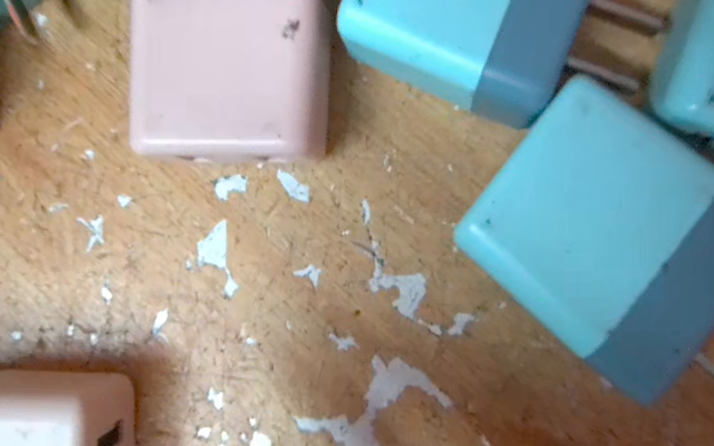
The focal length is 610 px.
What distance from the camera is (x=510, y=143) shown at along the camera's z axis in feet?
0.46

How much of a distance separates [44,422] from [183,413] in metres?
0.03

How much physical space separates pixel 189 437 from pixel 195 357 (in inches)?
0.68

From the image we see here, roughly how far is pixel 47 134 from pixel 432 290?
0.343 ft

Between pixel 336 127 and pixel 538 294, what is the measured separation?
0.06 metres

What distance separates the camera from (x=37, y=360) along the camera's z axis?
0.15 metres

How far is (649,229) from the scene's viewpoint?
4.43 inches

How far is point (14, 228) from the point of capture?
0.510 ft

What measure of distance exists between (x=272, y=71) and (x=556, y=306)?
6.9 cm

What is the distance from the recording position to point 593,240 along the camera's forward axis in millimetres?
114

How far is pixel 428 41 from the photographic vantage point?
0.12 m

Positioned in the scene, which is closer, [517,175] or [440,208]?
[517,175]

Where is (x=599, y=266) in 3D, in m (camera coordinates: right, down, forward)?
(0.044, 0.007, 0.113)

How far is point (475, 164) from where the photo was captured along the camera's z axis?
142 millimetres

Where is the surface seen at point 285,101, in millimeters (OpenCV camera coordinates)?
(-15, -23, 121)

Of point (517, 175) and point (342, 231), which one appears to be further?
point (342, 231)

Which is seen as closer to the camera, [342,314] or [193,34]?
[193,34]

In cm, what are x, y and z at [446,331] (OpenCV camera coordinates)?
(2.0, 2.2, 14.1)

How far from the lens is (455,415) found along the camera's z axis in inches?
5.54

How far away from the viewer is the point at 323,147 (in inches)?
5.34
